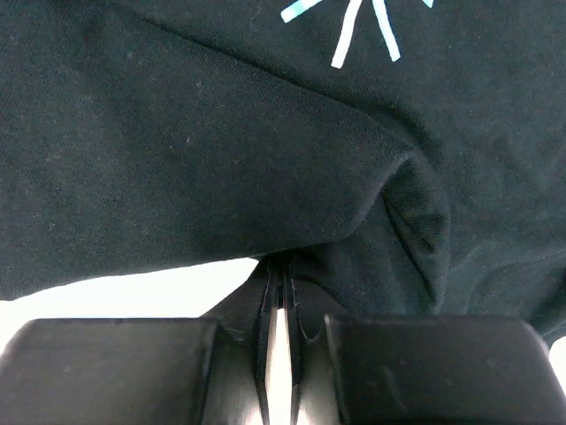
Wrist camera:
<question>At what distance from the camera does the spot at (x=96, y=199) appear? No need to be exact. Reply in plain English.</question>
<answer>From where the picture was taken, the spot at (x=96, y=199) is about 0.10 m away.</answer>
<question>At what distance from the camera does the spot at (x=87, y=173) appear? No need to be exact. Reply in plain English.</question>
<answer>From where the picture was taken, the spot at (x=87, y=173) is about 0.10 m away.</answer>
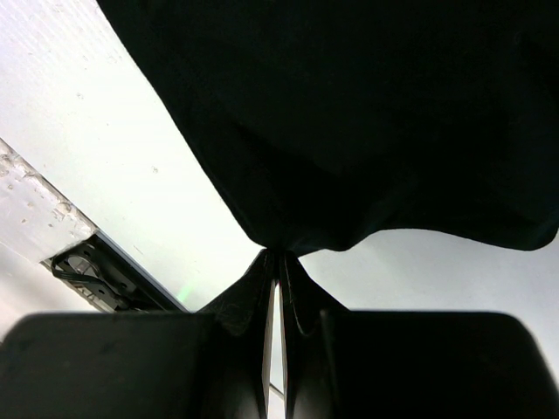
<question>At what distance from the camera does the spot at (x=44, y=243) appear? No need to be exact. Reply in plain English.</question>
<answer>From where the picture was taken, the spot at (x=44, y=243) is about 0.30 m away.</answer>
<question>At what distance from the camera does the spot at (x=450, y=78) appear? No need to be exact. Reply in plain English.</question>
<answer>From where the picture was taken, the spot at (x=450, y=78) is about 0.13 m away.</answer>
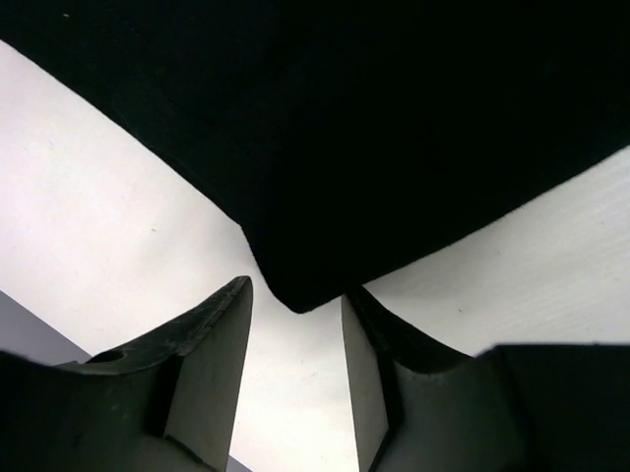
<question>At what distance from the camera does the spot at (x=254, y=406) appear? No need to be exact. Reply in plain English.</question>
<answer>From where the picture was taken, the spot at (x=254, y=406) is about 0.23 m away.</answer>
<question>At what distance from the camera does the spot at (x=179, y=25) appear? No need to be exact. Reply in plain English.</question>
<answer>From where the picture was taken, the spot at (x=179, y=25) is about 0.11 m away.</answer>
